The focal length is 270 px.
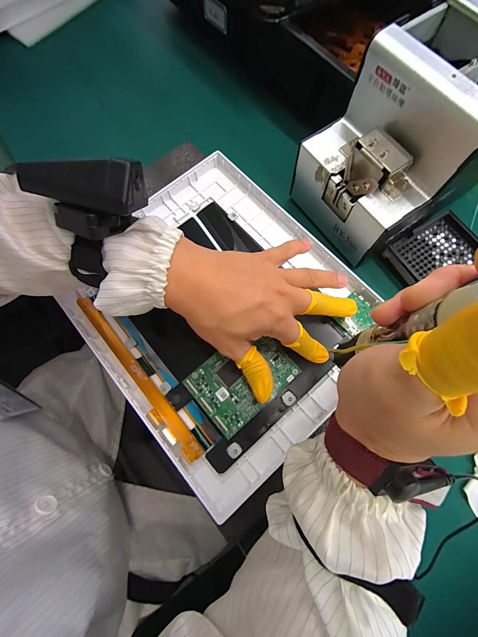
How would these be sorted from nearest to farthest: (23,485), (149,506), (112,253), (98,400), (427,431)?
(427,431) → (112,253) → (23,485) → (149,506) → (98,400)

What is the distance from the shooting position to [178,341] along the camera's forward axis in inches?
14.55

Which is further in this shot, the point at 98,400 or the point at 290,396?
the point at 98,400

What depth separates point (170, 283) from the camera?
192 millimetres

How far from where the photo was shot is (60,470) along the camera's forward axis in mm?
297

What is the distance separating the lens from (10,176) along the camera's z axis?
19.4 centimetres

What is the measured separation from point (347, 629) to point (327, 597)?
1.6cm

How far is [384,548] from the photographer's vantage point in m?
0.128

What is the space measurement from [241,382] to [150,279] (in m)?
0.132

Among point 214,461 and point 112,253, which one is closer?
point 112,253

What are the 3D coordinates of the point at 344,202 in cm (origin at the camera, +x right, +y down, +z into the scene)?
(10.3, -11.4, 26.6)

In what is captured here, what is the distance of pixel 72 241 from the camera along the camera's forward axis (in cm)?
19.0

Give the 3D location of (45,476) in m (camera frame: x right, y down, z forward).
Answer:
(-0.198, 0.162, 0.277)

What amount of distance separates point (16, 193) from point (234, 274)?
16.9cm

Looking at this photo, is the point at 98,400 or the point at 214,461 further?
the point at 98,400

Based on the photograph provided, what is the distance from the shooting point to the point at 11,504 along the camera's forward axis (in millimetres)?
229

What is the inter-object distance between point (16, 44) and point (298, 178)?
2.026 feet

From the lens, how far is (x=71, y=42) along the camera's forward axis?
0.488 metres

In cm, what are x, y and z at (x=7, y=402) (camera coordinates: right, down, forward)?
(-25.9, 9.4, 30.3)

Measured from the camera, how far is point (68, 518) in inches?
10.45

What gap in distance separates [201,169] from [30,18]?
0.516 m

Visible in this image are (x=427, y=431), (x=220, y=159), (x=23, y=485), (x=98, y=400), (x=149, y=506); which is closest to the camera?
(x=427, y=431)

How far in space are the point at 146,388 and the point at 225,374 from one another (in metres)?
0.077
